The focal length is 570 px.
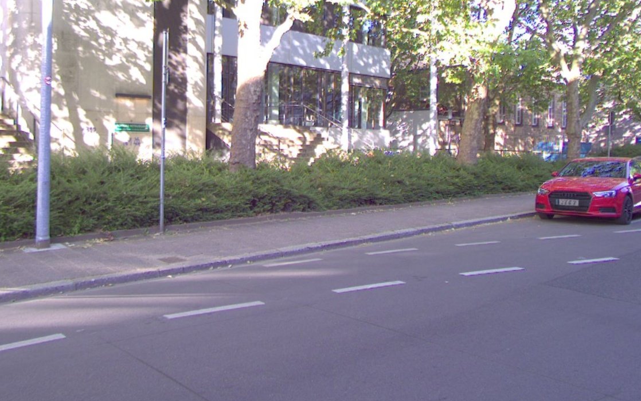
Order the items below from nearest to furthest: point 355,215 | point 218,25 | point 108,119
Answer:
1. point 355,215
2. point 108,119
3. point 218,25

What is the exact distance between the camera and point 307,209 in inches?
471

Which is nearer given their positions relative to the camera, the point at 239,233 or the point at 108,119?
the point at 239,233

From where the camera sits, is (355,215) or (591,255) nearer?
(591,255)

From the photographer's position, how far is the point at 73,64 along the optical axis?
51.3 ft

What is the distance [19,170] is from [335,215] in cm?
616

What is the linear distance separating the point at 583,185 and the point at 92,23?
44.5 ft

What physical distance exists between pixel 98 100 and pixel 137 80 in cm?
149

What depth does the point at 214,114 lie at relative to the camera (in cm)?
2072

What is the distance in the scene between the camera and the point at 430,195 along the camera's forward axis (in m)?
15.4

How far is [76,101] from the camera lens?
15.9 m

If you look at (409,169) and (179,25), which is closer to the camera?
(409,169)

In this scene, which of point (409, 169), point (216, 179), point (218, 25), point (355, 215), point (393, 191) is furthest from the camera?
point (218, 25)

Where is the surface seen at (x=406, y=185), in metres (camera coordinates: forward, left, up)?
(14.69, -2.10, 0.39)

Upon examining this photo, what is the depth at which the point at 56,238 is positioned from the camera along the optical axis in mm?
7909

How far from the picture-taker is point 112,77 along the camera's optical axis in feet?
54.6

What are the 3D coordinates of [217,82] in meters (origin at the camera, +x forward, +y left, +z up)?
(20.81, 3.86, 4.24)

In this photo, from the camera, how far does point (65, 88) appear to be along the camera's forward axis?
15564 mm

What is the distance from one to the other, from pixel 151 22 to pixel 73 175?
9.49m

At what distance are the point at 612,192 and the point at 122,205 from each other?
33.1 ft

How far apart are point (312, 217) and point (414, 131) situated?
34.6 m

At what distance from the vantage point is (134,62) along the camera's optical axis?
1712 cm

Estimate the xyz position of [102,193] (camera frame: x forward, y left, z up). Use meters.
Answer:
(9.02, 3.57, 0.09)
